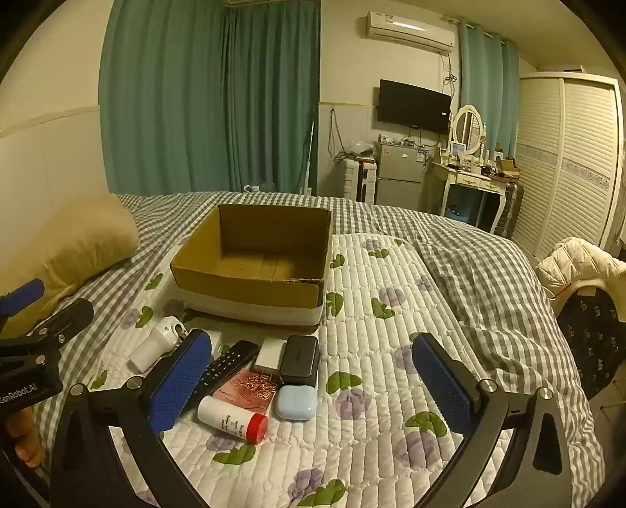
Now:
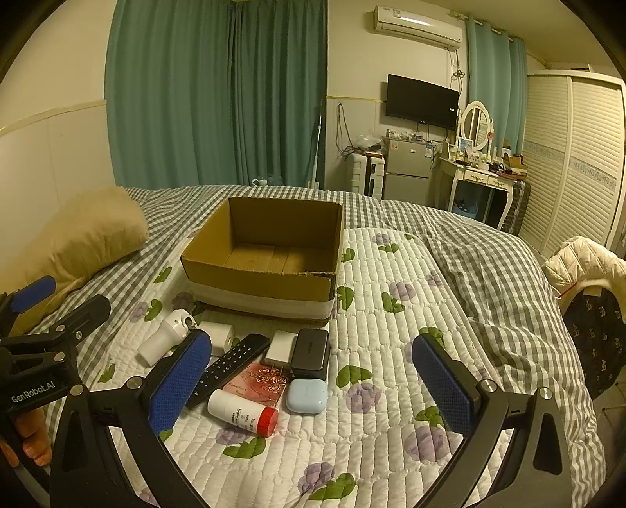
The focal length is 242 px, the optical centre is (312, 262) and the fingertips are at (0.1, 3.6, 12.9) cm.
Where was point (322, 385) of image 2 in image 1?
[311, 392]
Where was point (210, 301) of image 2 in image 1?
[200, 308]
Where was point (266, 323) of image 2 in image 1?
[256, 330]
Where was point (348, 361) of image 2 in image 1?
[337, 367]
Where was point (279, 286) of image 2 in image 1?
[268, 293]
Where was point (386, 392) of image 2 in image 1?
[376, 398]
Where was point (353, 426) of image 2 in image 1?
[344, 433]
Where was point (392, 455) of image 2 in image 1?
[382, 461]
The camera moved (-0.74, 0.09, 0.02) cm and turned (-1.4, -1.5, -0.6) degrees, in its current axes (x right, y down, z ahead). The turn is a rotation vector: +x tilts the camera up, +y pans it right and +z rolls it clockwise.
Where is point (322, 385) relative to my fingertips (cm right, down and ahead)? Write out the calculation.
Match in image 1: (311, 392)
Lens distortion: too large to triangulate
Estimated depth ≈ 26.3 cm
Right of the camera ≈ 1.1 cm
Down from the camera ≈ 14.7 cm
Offset = (right, down, depth) - fingertips = (1.1, 14.7, 26.3) - (0.1, 3.6, 12.9) = (1.0, 11.1, 13.4) cm
If I closed now, would that point be between the fingertips? no
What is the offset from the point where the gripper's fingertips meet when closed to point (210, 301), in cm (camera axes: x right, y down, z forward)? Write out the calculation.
Match in image 1: (200, 308)
Lens distortion: small
With the camera's turn undone = (200, 308) rotated by (1.4, 1.5, 0.6) degrees = (208, 300)
Shift in x = 208 - 210 = -2 px, too small to triangulate
Estimated depth ≈ 34.3 cm
Right of the camera ≈ -15.6 cm
Down from the camera ≈ 6.0 cm
Offset = (right, down, depth) - fingertips = (-15.6, 6.0, 34.3) - (0.1, 3.6, 12.9) = (-15.7, 2.4, 21.4) cm
If I closed now, would that point be between the fingertips? no
